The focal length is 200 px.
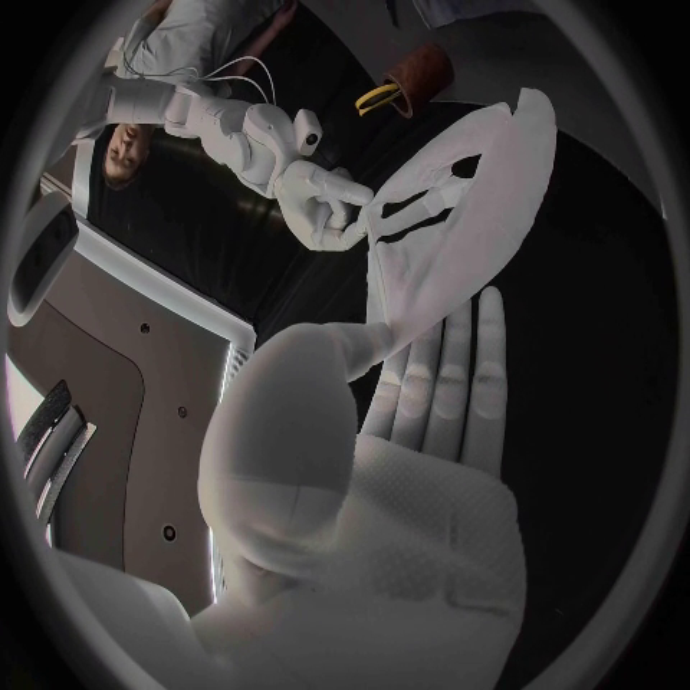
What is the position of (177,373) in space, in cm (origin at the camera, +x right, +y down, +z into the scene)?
(-112.5, 14.1, 101.0)

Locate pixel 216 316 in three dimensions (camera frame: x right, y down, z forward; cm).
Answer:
(-101.8, -18.3, 132.3)

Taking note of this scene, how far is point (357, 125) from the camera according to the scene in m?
0.71

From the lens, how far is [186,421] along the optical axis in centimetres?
96.5

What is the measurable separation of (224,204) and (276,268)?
0.48 m

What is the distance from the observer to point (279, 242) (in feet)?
3.78

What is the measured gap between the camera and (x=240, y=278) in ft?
4.16

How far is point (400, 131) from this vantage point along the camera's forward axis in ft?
2.24

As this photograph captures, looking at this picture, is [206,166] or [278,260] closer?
[206,166]

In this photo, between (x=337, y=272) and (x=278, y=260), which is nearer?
(x=337, y=272)

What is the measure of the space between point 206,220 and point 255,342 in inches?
33.17

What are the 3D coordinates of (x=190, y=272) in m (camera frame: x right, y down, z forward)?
(-1.157, -0.437, 1.138)

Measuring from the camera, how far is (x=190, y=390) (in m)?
1.05

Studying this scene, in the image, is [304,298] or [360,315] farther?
[304,298]

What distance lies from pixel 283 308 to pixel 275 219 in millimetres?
458

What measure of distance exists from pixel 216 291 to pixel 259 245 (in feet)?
1.65

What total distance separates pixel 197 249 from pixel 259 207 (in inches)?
20.52

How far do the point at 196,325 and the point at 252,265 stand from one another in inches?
21.95

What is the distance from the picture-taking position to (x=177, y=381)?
99.5cm

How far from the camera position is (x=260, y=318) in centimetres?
152.1

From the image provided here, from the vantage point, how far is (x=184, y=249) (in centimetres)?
101.8
